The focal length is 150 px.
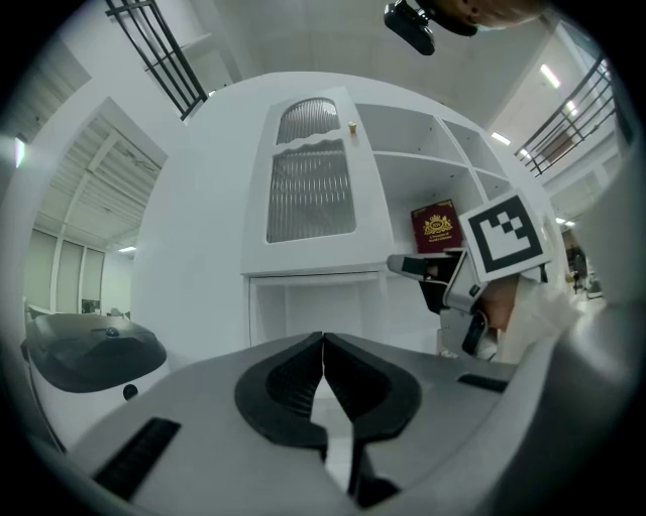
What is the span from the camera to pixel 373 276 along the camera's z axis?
0.302 meters

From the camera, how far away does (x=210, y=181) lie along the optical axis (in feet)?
2.299

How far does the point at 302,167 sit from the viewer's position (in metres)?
0.351

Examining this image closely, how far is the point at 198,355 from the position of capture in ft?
1.681

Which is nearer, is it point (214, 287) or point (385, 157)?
point (385, 157)

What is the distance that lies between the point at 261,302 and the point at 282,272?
0.319 ft

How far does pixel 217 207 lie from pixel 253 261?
22.88 inches

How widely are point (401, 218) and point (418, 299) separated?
338mm

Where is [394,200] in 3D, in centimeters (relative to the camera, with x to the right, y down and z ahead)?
(31.1, -24.6, 59.6)

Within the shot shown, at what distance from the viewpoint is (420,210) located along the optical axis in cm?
50.7

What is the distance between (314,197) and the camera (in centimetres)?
33.0

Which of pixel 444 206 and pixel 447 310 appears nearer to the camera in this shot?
pixel 447 310

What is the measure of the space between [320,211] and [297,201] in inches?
2.40

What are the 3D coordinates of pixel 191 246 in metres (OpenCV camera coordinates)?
(-0.648, -0.054, 0.623)

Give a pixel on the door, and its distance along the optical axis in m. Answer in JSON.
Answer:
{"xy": [311, 202], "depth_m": 0.329}

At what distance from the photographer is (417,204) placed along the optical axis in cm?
59.1

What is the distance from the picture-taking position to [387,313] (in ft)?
0.939

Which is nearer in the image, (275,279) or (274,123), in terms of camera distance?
(275,279)
